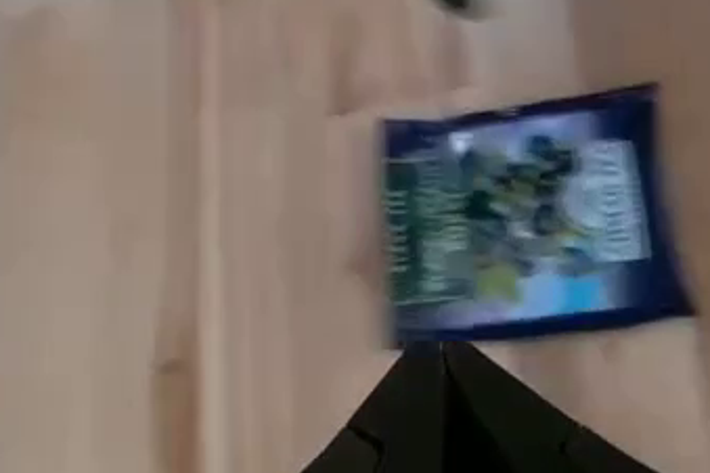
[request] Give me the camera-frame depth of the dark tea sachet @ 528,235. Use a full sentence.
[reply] In this image, the depth of the dark tea sachet @ 528,235 is roughly 17.7 centimeters.
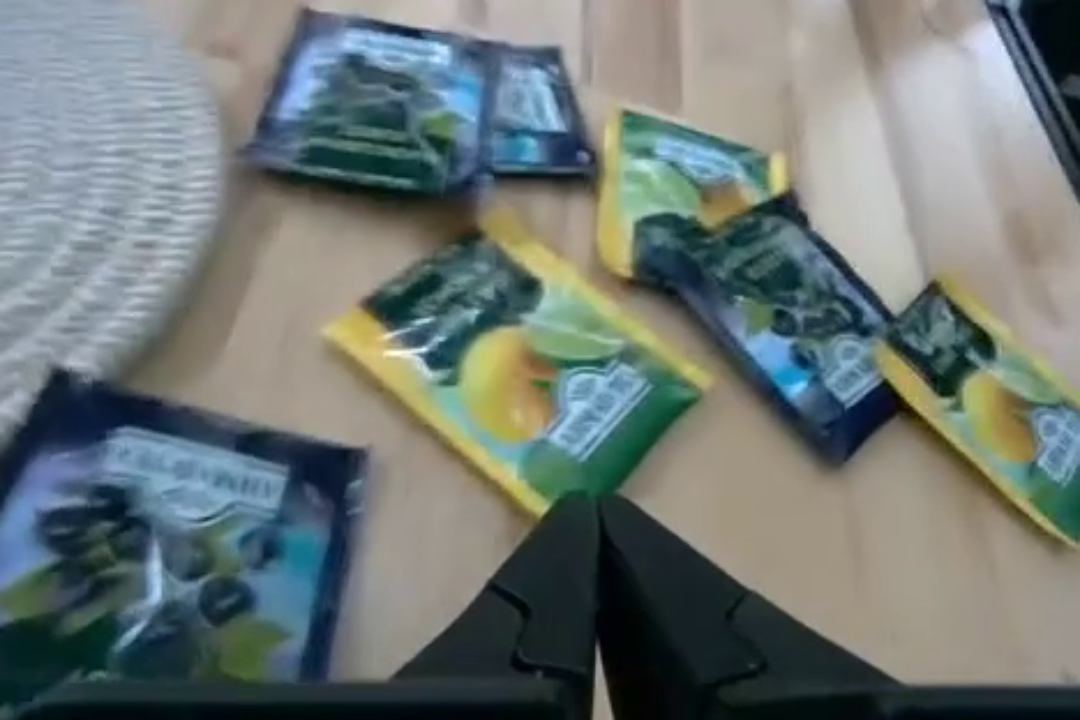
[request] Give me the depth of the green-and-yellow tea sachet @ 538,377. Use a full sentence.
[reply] In this image, the depth of the green-and-yellow tea sachet @ 538,377 is roughly 18.5 centimeters.
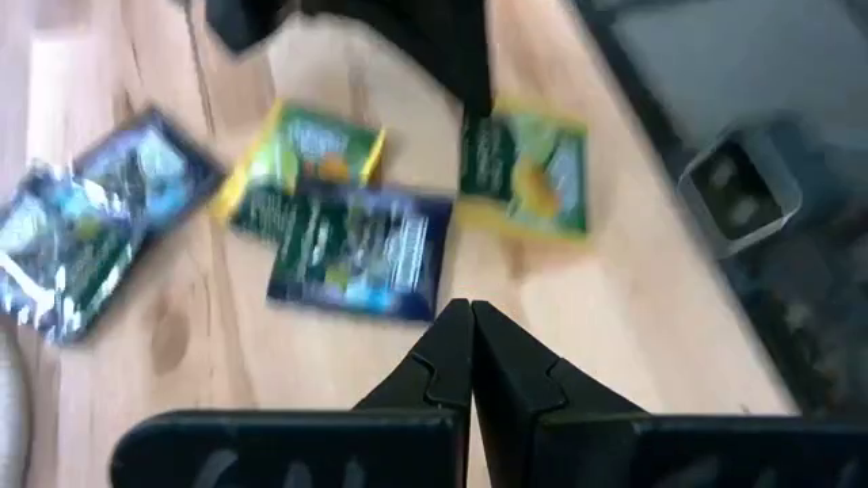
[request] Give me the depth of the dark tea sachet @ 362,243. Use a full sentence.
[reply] In this image, the depth of the dark tea sachet @ 362,243 is roughly 19.9 centimeters.
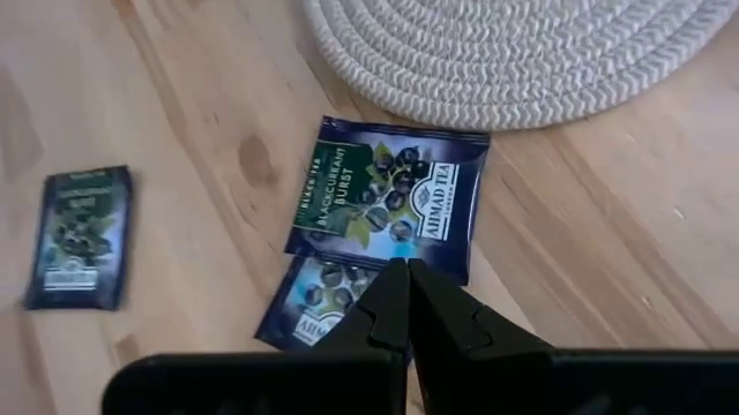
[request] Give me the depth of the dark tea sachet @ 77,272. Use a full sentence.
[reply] In this image, the depth of the dark tea sachet @ 77,272 is roughly 19.4 centimeters.
